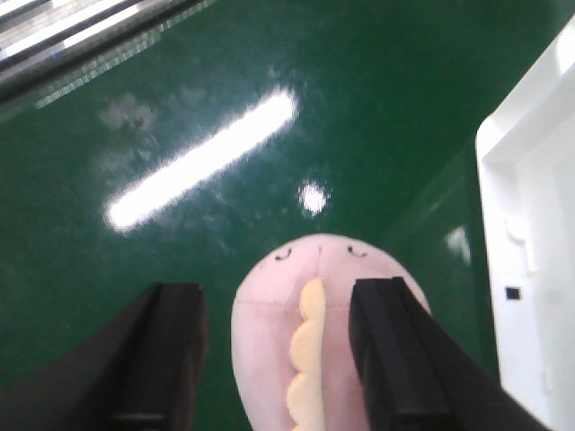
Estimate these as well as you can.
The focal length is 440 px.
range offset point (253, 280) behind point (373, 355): 9.2 centimetres
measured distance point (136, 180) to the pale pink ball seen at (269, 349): 14.2 centimetres
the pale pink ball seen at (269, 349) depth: 15.7 centimetres
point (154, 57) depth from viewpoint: 29.0 centimetres
